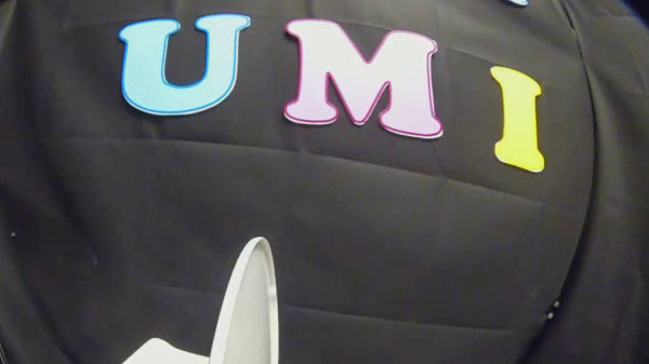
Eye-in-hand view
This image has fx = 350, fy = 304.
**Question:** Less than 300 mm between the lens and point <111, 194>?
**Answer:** no

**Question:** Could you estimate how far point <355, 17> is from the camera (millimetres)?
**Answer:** roughly 800 mm

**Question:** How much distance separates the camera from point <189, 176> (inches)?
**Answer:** roughly 28.9 in

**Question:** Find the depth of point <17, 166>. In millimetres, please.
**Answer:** roughly 682 mm

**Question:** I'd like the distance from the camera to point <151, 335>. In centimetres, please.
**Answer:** roughly 72.5 cm

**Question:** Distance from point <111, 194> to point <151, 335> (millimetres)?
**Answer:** roughly 423 mm

